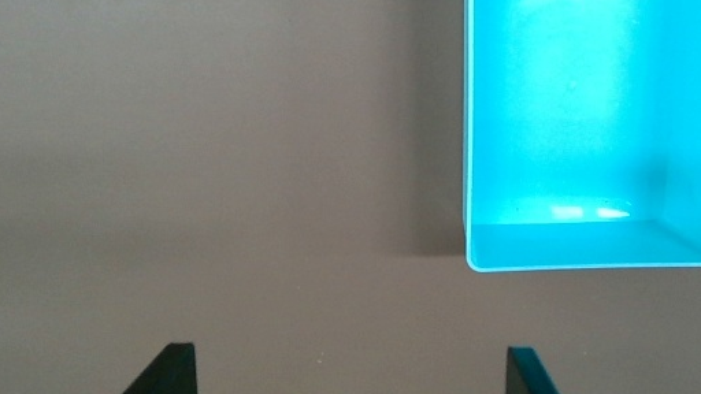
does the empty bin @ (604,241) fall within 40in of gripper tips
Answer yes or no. Yes.
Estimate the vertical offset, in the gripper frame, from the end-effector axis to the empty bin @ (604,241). 2.3in down.
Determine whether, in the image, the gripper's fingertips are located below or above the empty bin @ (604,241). Below.
